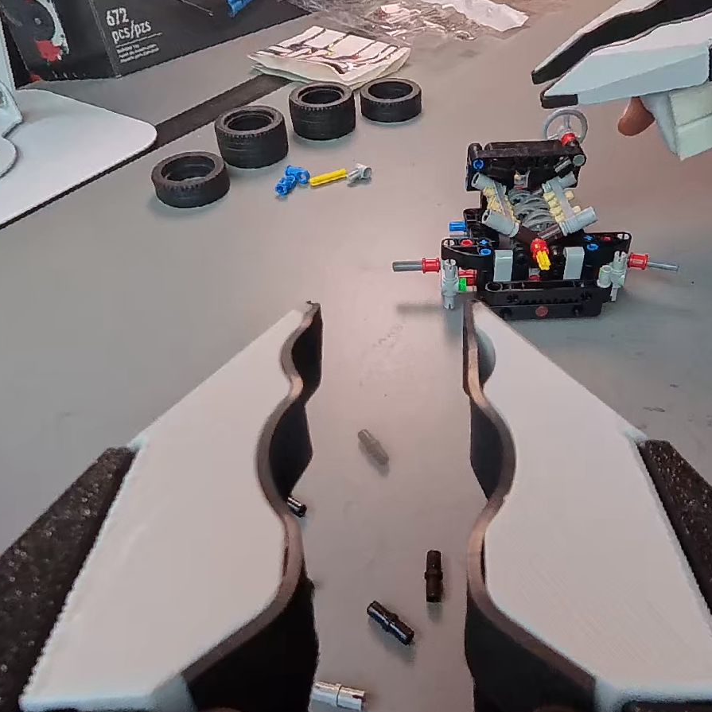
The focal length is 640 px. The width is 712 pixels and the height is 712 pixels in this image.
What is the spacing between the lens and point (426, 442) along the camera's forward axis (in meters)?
0.24

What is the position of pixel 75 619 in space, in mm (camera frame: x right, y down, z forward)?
(-30, 29, 71)

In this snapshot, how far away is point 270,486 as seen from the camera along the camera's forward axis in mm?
89

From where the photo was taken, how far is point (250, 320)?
0.31 meters

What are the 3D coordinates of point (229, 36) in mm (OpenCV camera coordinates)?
(-106, -277, 584)

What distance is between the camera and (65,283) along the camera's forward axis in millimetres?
340

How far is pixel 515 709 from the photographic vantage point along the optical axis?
0.07 metres

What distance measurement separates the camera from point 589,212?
27.9 centimetres

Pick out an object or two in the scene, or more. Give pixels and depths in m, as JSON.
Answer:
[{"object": "tabletop brick chassis", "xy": [534, 232], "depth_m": 0.288}]

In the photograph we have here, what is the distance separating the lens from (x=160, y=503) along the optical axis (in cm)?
8.6

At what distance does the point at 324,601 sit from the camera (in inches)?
8.00
